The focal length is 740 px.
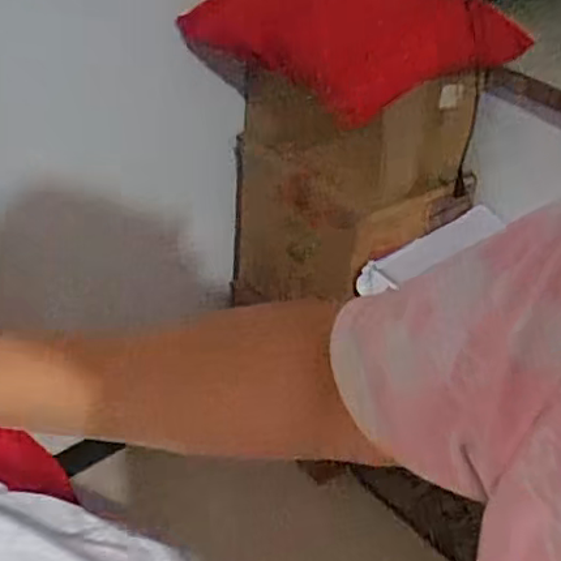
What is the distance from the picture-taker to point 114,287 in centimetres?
144.6

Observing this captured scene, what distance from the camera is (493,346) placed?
1.104 ft

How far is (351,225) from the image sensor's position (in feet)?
4.099

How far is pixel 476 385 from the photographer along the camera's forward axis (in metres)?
0.345

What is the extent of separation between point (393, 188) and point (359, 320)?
0.853m

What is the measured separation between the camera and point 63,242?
1337 millimetres

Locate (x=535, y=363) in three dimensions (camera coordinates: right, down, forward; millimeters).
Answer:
(108, 35, 316)

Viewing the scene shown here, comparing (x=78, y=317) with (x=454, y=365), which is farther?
(x=78, y=317)

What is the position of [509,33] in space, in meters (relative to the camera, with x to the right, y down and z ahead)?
(0.392, -0.423, 1.247)

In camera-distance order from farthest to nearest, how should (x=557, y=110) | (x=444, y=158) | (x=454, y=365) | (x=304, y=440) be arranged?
(x=444, y=158)
(x=557, y=110)
(x=304, y=440)
(x=454, y=365)

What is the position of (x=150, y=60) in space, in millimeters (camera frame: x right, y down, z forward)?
(-201, -340, 1140)

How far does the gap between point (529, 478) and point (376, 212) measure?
958 mm

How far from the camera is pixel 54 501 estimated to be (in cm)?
78.4

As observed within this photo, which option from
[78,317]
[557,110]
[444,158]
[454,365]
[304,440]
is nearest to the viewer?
[454,365]

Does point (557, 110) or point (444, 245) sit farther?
point (444, 245)

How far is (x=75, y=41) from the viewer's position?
1003mm

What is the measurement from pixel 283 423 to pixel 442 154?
2.944 feet

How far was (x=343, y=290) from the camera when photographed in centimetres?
130.0

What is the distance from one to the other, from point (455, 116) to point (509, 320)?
95.6 centimetres

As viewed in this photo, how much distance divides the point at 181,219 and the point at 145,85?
0.937ft

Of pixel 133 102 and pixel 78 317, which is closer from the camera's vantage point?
pixel 133 102

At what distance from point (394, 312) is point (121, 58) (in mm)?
836

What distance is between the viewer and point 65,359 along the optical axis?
0.440 meters
